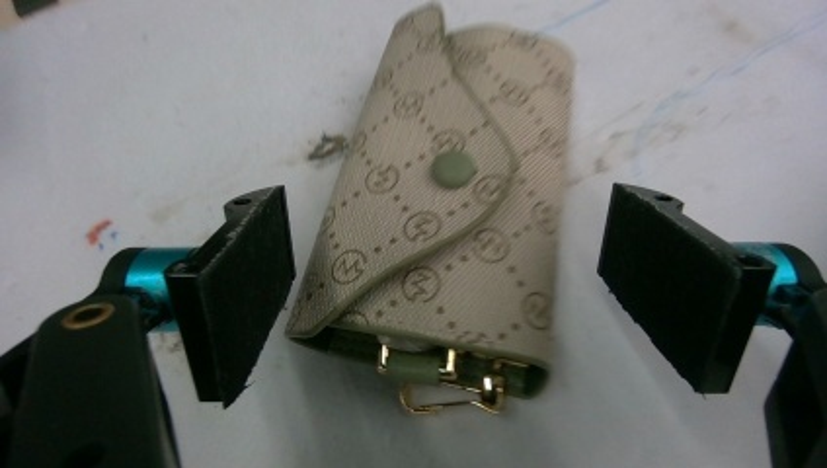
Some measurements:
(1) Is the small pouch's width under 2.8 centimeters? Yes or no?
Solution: No
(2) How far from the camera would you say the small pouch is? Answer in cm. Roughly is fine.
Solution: 9 centimeters
